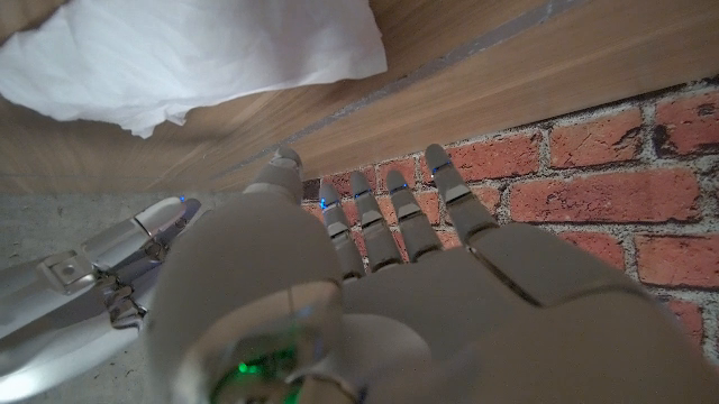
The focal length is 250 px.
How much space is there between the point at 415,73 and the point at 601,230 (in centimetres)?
32.3

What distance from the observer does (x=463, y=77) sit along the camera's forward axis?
20.9cm

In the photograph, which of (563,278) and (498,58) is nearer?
(563,278)

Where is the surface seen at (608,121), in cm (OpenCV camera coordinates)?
(31.8, -10.0, 31.3)

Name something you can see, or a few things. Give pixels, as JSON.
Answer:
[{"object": "tissue", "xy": [192, 56]}]

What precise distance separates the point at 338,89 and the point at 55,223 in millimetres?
703

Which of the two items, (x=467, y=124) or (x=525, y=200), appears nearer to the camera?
(x=467, y=124)

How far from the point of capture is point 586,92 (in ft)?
0.880

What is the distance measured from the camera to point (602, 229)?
32.0cm

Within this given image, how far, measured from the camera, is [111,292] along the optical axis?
0.195 metres

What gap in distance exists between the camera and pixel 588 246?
33.0cm

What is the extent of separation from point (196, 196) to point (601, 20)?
33.00 inches

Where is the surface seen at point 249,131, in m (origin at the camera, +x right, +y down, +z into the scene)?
(-0.116, -0.079, 0.279)

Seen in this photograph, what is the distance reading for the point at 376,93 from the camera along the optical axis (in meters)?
0.218

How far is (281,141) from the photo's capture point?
0.330 m

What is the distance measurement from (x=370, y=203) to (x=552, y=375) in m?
0.110

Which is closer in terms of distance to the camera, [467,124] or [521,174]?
[467,124]

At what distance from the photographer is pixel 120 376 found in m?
0.588
